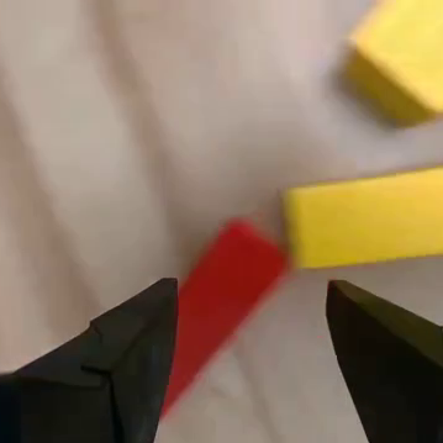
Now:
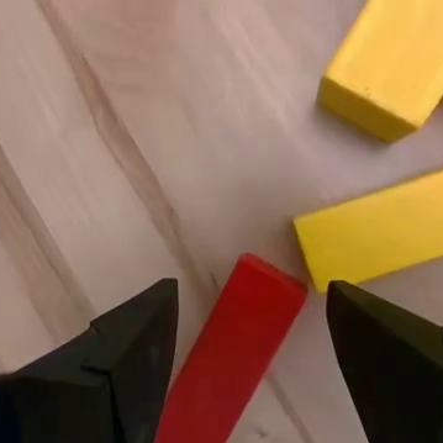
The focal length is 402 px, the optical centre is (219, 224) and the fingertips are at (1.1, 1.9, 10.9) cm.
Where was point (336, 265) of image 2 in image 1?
[325, 244]
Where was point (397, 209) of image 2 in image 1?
[398, 198]
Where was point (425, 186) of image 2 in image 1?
[429, 180]
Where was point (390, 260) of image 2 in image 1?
[382, 249]
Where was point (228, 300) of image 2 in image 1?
[211, 264]
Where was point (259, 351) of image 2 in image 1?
[232, 314]
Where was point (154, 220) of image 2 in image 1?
[144, 168]
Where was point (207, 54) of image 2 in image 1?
out of view
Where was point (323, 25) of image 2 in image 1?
out of view
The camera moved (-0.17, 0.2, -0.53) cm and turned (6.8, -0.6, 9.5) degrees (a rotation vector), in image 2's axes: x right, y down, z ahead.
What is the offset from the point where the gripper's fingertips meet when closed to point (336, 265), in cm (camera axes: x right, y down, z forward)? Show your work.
Match in image 1: (325, 244)
Lens distortion: small, but the parallax is too slight for a reliable depth
Depth by eye ≈ 12.1 cm
Right of the camera = (x - centre x) × depth / focal length = (336 - 219) × 12.1 / 402 = 3.5 cm
Down from the camera = (y - centre y) × depth / focal length = (265 - 224) × 12.1 / 402 = 1.2 cm
From the fingertips = (right, down, depth) - fingertips = (3.5, 1.2, 12.1) - (1.1, 1.9, 10.9) = (2.4, -0.7, 1.2) cm
Between the fingers? maybe
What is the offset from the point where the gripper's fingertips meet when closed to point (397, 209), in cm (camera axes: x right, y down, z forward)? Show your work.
Match in image 1: (398, 198)
Lens distortion: small
With the camera's turn undone = (398, 198) rotated by (-6.8, 0.6, -9.5) degrees = (399, 216)
Parallax in y = 216 - 209 = 7 px, too small to triangulate
Depth by eye ≈ 11.9 cm
Right of the camera = (x - centre x) × depth / focal length = (397 - 219) × 11.9 / 402 = 5.3 cm
Down from the camera = (y - centre y) × depth / focal length = (209 - 224) × 11.9 / 402 = -0.4 cm
From the fingertips = (right, down, depth) - fingertips = (5.3, -0.4, 11.9) - (1.1, 1.9, 10.9) = (4.2, -2.3, 1.0) cm
Between the fingers? no
